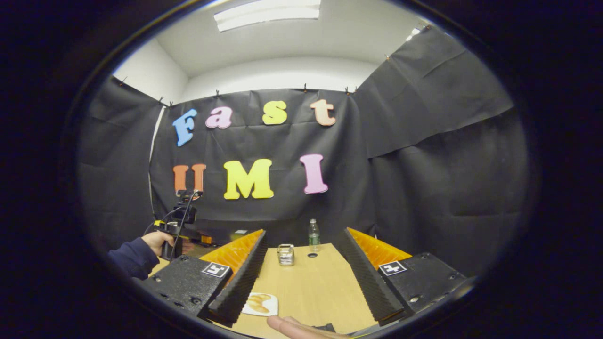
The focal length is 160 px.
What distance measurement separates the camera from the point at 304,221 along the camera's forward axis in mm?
1010

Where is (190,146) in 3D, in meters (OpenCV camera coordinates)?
(-0.918, -0.245, 0.975)

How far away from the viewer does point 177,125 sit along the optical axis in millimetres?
975

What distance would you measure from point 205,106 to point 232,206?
1.068 meters

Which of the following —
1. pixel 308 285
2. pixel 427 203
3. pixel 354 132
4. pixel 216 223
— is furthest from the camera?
pixel 354 132

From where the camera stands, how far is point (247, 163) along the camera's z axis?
3.462ft

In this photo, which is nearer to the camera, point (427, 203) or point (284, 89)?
point (427, 203)

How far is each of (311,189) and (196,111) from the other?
4.276 feet

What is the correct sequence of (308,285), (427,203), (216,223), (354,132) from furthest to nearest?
(354,132), (216,223), (427,203), (308,285)

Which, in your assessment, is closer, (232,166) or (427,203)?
(427,203)

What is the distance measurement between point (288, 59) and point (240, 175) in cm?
197.8

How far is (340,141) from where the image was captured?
1113 mm

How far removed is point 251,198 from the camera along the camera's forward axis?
1.000m

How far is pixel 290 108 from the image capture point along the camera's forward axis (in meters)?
1.202

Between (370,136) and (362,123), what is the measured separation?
0.189 metres

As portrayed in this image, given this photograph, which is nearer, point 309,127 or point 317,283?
point 317,283

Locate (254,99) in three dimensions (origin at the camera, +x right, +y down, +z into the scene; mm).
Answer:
(-435, -752, 1173)

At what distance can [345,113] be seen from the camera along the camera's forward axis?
3.850 feet

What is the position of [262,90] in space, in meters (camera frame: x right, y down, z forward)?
(-0.381, -0.879, 1.207)

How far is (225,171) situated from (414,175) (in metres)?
1.197

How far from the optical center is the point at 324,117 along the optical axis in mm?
1169

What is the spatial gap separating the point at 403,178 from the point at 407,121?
0.370 meters

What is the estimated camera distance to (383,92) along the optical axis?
816mm
